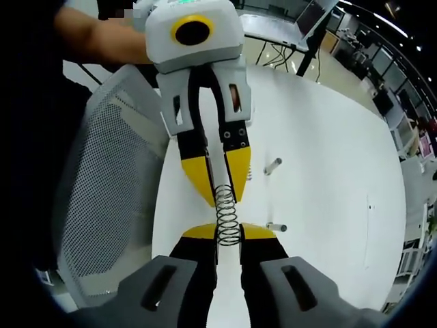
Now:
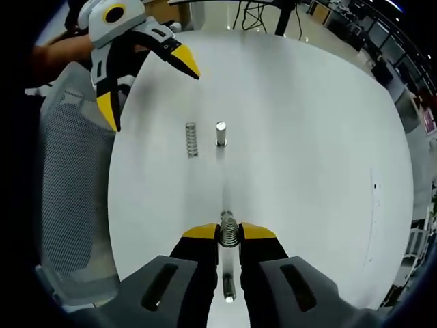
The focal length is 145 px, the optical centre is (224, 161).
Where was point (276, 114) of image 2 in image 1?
[303, 150]
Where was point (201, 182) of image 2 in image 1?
[252, 199]
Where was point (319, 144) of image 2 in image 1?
[330, 174]
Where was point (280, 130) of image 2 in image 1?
[305, 163]
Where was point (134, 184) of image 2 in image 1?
[190, 198]
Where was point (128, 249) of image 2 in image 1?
hidden
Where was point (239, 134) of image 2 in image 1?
[279, 164]
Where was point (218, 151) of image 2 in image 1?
[265, 177]
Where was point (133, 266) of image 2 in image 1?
hidden
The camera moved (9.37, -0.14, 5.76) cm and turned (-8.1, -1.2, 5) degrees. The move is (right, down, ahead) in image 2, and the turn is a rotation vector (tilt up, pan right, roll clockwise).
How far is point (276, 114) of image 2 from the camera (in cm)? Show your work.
In image 1: (303, 150)
Lens distortion: too large to triangulate
Depth by eye ≈ 23.3 cm
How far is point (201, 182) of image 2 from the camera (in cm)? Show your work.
In image 1: (252, 199)
Lens distortion: small
Without the rotation = (252, 199) rotated by (8.1, 1.2, -5) degrees = (257, 175)
Disparity in x = 257 - 201 = 56 px
Pixels from centre = 257 - 224 = 33 px
Depth = (focal length * move right - pixels from centre * move ahead) / disparity = (145 * 9.37 - 33 * 5.76) / 56 = (1358.65 - 190.08) / 56 = 1168.57 / 56 = 20.9 cm
